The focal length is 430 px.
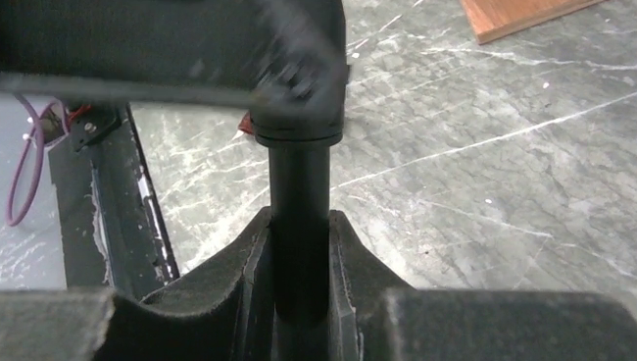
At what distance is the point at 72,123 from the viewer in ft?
1.865

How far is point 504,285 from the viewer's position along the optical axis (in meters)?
0.282

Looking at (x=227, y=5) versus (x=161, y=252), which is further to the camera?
(x=161, y=252)

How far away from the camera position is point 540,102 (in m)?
0.327

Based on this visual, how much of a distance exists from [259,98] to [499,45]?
1.108 feet

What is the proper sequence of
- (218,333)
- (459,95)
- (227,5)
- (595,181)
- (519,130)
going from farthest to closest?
(459,95) → (519,130) → (595,181) → (227,5) → (218,333)

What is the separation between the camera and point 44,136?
58.5cm

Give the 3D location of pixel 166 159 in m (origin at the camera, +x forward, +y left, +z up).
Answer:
(0.472, 0.169, 0.024)

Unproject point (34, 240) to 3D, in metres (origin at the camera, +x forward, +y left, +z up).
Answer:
(0.494, 0.330, -0.070)

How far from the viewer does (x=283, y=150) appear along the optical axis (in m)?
0.107

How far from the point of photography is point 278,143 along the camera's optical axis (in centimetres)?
10.6

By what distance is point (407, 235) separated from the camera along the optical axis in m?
0.323

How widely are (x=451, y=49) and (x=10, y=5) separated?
1.187ft

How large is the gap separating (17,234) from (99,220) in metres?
0.137

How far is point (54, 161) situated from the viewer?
1.808ft

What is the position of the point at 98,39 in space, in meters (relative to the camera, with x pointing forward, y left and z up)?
(0.084, 0.044, 0.028)

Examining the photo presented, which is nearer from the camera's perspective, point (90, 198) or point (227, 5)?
point (227, 5)

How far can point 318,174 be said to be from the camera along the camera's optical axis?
0.111 metres

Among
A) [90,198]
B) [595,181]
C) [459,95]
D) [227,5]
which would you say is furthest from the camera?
[90,198]

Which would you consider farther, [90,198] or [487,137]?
[90,198]

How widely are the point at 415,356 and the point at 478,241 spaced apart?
291 mm

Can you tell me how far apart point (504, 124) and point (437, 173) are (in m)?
0.065

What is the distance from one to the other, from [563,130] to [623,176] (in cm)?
5.0
